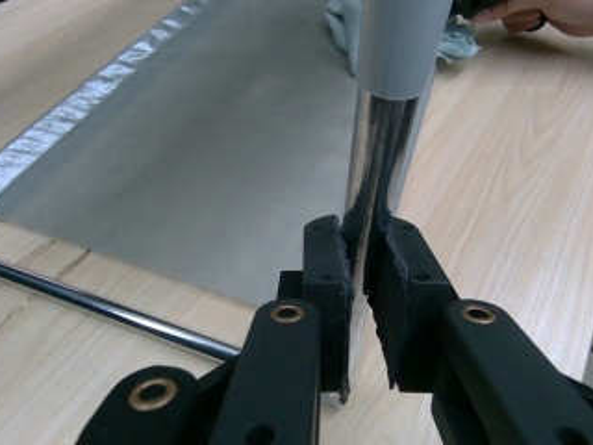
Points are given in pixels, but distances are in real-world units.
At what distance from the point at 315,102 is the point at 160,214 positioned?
0.502 feet

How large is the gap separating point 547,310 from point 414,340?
7.25 inches

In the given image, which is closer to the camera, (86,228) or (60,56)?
(86,228)

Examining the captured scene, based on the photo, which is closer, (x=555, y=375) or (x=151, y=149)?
(x=555, y=375)

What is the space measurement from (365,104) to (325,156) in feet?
0.72

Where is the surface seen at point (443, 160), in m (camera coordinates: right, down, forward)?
(0.108, -0.046, 0.289)

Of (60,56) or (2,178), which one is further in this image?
(60,56)

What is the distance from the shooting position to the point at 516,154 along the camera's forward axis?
0.29 m

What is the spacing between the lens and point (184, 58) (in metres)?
0.37

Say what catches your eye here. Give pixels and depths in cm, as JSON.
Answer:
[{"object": "cloth", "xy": [343, 25], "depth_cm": 37.2}]

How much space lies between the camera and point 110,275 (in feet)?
0.78

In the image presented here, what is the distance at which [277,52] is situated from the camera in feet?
1.23

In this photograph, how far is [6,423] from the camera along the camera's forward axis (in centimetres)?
19.3

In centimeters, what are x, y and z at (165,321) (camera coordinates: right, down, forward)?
(-7.0, 5.3, 22.0)

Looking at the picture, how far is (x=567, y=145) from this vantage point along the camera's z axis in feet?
0.97

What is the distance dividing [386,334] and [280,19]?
401 millimetres

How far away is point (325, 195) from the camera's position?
27.1 centimetres

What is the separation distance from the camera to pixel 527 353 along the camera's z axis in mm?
59
